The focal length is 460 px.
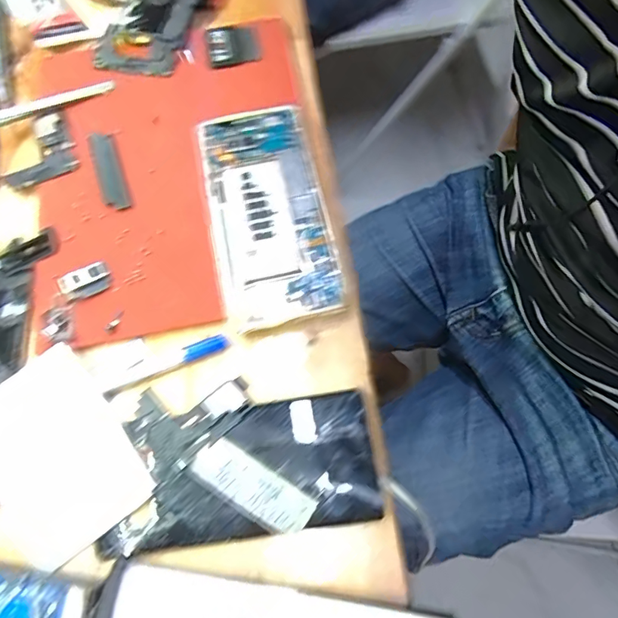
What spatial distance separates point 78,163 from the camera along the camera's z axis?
0.326 m

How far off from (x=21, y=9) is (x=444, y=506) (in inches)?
22.01

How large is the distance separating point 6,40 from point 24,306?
9.67 inches

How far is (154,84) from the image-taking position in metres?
0.347

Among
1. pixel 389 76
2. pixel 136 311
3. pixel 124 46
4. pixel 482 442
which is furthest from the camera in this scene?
pixel 389 76

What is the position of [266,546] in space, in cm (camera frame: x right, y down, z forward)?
(-2.3, 12.7, 24.5)

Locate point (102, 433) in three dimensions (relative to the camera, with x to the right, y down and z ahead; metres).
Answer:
(-0.119, 0.072, 0.265)

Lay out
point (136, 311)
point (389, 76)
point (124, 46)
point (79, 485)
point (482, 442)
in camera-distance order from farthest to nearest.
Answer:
1. point (389, 76)
2. point (482, 442)
3. point (124, 46)
4. point (136, 311)
5. point (79, 485)

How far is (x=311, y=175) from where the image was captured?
311 mm

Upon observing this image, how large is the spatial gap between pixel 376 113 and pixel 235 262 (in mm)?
1002

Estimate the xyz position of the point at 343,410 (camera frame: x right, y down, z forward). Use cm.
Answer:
(2.0, 5.9, 26.4)

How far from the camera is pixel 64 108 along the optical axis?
0.340 m

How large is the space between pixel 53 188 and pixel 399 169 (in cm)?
104.5

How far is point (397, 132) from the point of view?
121.3 centimetres

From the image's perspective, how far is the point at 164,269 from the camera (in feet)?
0.977

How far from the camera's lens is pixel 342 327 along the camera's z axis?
11.22 inches

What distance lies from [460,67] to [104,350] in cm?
121.5

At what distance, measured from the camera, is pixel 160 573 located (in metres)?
0.239

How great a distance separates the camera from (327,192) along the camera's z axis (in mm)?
311

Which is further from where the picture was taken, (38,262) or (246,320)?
(38,262)

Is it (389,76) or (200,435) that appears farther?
(389,76)

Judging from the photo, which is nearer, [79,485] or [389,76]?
[79,485]

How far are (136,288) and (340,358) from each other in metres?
0.138
